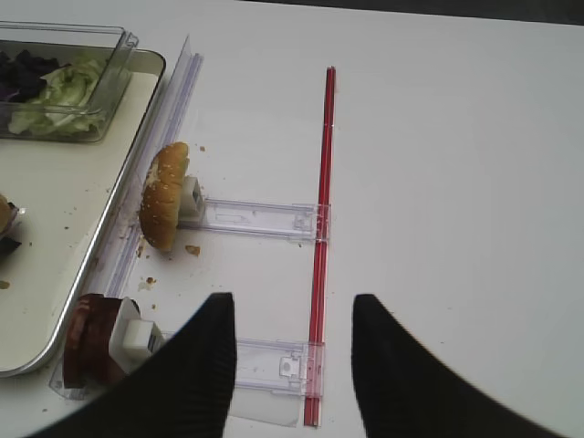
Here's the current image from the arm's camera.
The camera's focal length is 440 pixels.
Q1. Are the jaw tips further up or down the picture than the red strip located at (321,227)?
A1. down

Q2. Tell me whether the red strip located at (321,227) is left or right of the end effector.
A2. right

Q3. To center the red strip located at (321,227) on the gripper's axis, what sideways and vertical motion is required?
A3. 2.7 cm to the right / 9.4 cm down

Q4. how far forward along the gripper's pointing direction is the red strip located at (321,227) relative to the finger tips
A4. 27.1 cm

